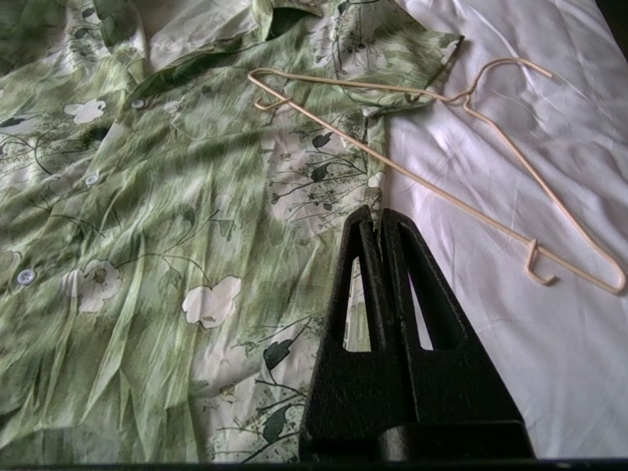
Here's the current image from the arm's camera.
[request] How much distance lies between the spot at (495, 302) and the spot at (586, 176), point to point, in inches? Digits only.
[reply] 6.5
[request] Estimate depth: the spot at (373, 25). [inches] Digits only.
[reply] 18.9
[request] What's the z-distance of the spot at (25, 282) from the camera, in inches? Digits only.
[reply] 13.5
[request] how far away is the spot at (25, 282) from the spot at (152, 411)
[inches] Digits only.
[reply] 6.0
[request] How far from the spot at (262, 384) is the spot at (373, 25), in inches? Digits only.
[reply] 16.0
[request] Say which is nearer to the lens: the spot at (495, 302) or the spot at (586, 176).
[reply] spot at (495, 302)
